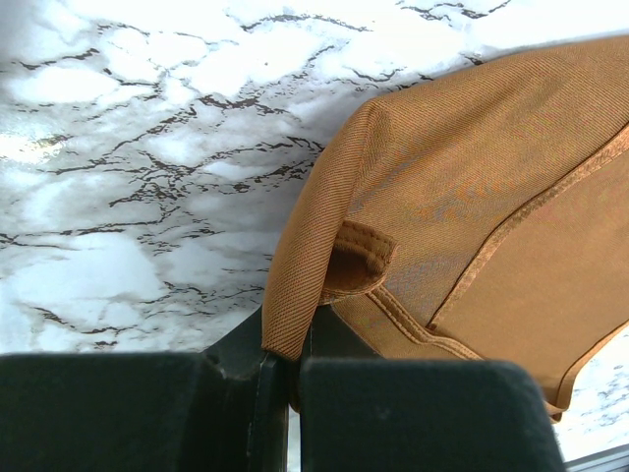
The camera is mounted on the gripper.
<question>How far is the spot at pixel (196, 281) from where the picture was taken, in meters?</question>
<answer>0.138 m.</answer>
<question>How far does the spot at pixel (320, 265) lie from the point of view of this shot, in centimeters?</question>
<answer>9.9 cm.</answer>
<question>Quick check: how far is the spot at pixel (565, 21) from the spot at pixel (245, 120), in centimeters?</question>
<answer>11.5 cm.</answer>
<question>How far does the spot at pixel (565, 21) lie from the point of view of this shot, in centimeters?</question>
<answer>13.1 cm.</answer>
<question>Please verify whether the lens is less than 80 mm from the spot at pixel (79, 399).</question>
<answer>Yes.</answer>
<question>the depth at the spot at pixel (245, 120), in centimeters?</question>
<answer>11.4 cm.</answer>
